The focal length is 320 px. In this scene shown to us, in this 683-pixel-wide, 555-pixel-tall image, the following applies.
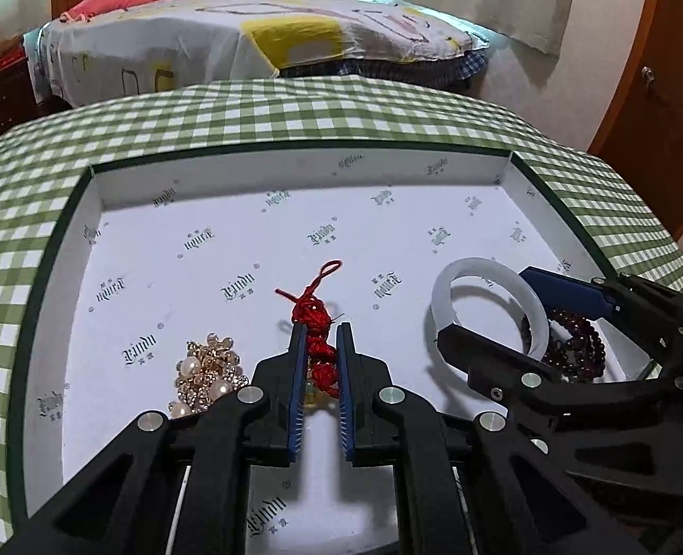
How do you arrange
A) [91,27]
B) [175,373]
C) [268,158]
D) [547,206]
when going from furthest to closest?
[91,27]
[547,206]
[268,158]
[175,373]

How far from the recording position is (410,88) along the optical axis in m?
0.44

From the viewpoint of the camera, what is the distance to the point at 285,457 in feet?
0.22

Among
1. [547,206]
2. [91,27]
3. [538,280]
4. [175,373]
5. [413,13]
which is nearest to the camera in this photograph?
[175,373]

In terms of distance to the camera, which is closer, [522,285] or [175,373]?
[175,373]

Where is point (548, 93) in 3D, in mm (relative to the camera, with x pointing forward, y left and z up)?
(1157, -1038, 868)

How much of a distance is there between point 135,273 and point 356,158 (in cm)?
15.5

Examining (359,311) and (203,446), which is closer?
(203,446)

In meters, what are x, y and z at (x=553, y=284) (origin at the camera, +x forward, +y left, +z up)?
(0.149, -0.116, -0.006)

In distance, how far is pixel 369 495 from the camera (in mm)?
105

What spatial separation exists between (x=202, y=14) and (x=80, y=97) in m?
0.81

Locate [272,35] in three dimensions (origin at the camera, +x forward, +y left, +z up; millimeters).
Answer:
(366, 97, 349)

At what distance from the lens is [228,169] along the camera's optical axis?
0.18 m

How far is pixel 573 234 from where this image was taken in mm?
193

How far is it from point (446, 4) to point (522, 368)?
1.71m

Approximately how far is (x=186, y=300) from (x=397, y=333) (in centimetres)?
10.3

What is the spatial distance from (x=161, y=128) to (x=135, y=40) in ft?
1.58

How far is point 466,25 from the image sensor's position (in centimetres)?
113.8

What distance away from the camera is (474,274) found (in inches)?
6.40

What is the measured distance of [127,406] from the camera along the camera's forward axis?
10.7cm

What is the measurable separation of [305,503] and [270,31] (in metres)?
0.52

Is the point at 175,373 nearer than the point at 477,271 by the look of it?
Yes

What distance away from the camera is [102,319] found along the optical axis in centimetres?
12.8
